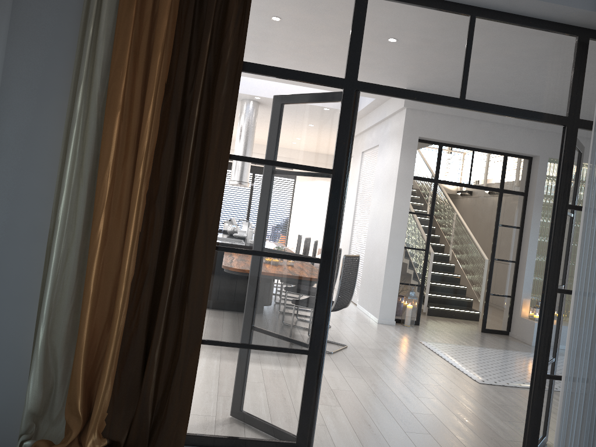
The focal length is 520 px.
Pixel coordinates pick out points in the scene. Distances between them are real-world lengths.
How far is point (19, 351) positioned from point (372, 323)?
535 centimetres

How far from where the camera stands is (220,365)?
2869 millimetres

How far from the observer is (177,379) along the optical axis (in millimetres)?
2420

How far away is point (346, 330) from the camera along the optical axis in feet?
21.2

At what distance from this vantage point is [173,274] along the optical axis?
2478mm

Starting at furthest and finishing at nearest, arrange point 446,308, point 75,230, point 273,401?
point 446,308
point 273,401
point 75,230

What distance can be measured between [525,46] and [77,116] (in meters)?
2.55

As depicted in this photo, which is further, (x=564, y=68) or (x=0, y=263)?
(x=564, y=68)

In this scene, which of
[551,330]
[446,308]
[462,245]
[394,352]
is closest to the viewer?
[551,330]

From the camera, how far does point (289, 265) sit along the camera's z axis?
9.58ft

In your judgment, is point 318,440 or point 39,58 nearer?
point 39,58

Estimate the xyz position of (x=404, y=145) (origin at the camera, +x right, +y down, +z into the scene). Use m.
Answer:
(1.51, -0.92, 7.32)

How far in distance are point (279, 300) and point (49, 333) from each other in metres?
1.18

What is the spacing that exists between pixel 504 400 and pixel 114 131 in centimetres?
388

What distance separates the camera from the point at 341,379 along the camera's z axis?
444 cm

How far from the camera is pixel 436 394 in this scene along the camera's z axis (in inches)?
172

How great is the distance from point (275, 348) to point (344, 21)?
74.8 inches

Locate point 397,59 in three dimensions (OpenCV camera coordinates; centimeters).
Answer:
(58, -87, 300)

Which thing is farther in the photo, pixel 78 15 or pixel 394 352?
pixel 394 352

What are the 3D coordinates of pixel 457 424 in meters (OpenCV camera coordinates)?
(1.16, 1.55, 3.74)

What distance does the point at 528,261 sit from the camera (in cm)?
756

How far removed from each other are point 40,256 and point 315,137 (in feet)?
5.13

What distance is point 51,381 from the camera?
2493 millimetres
